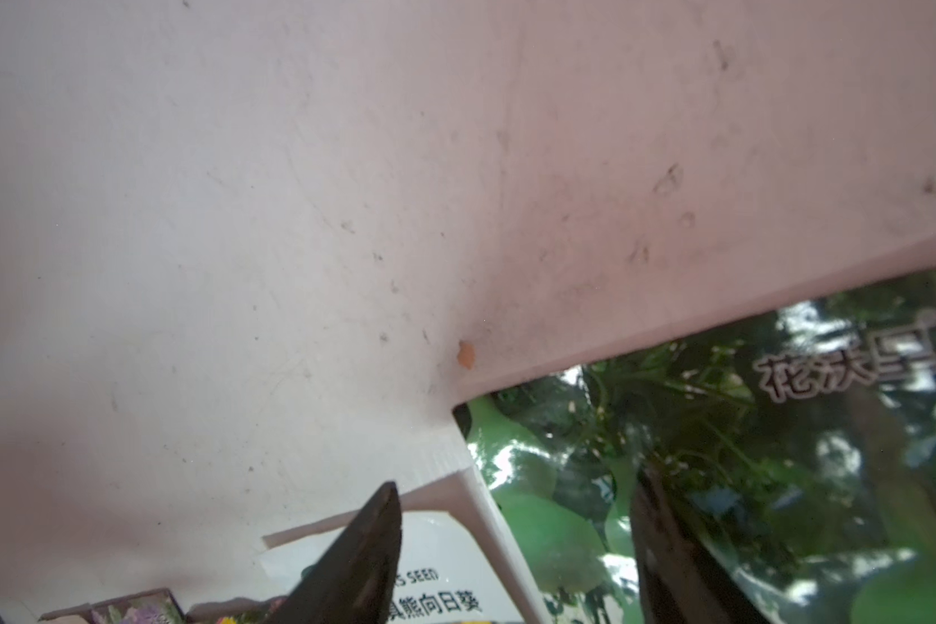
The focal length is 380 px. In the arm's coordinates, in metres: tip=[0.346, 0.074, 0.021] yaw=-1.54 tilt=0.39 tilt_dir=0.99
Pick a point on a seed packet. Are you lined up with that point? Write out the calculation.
Seed packet: at (853, 433)
Where the gripper would land: (537, 467)
Offset right in the image ≈ 0.069 m
Offset up in the image ≈ 0.026 m
Image right, in the arm's axes = (cos(yaw), sin(yaw)) = (cos(-1.54), sin(-1.54)) = (0.031, -1.000)
Image up, in the arm's axes = (-sin(yaw), cos(yaw)) = (1.000, 0.031)
Move = offset right · image right + offset up · image up = 0.069 · (0.031, -1.000) + 0.026 · (1.000, 0.031) = (0.028, -0.068) m
New position = tip + move = (0.346, 0.074) + (0.028, -0.068) = (0.374, 0.006) m
Distance to move = √(0.028² + (-0.068)²) = 0.074 m
Lined up (within 0.02 m)? 0.074 ≥ 0.02, so no
